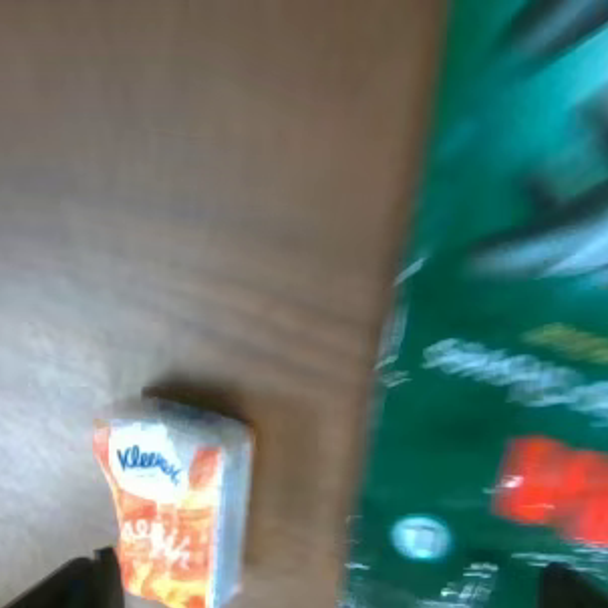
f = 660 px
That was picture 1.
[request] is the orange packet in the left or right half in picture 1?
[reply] left
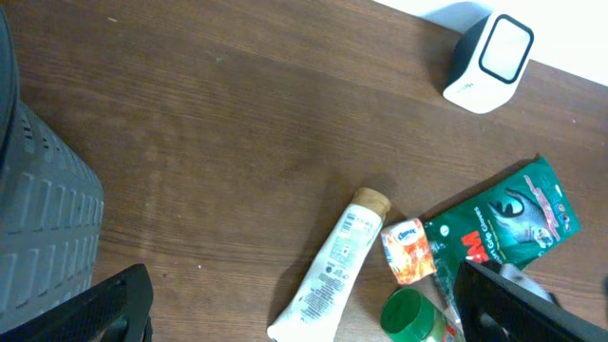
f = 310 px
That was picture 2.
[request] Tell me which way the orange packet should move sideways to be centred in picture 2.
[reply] left
